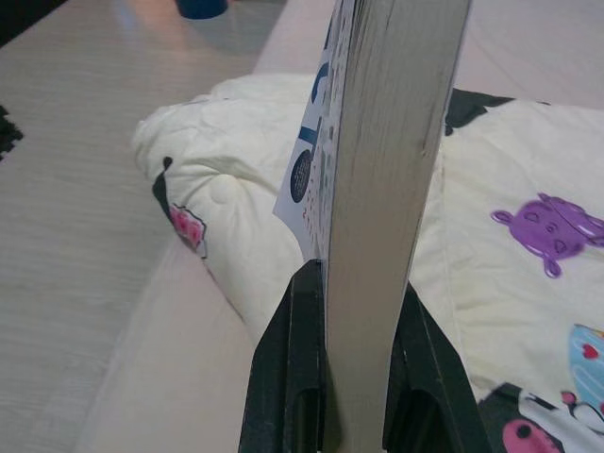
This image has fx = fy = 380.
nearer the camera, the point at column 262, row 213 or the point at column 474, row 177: The point at column 262, row 213.
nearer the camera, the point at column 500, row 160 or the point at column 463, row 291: The point at column 463, row 291.
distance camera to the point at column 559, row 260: 39.0 centimetres.
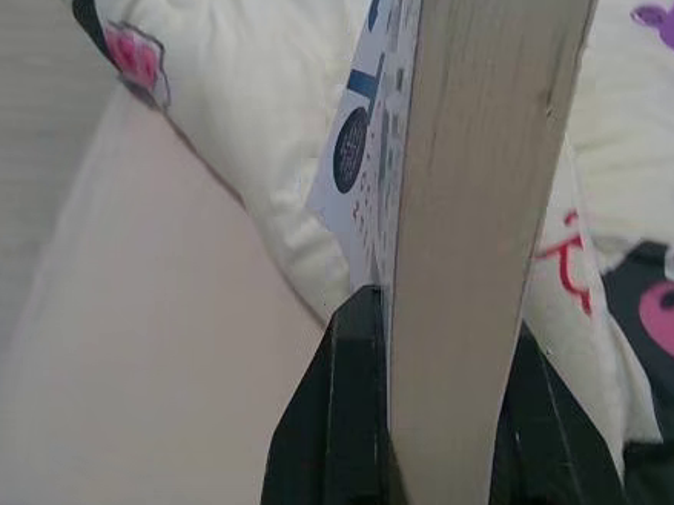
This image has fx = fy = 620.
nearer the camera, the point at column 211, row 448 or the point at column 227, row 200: The point at column 211, row 448.
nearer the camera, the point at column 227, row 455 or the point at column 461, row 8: The point at column 461, row 8.
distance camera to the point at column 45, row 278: 41.1 centimetres.
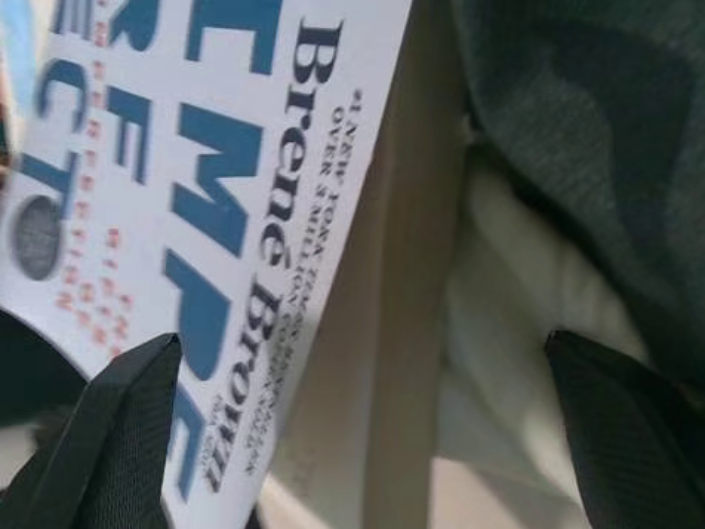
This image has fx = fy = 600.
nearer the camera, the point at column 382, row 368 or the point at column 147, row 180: The point at column 382, row 368.
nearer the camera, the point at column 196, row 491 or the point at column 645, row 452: The point at column 645, row 452.
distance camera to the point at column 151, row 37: 16.8 centimetres.
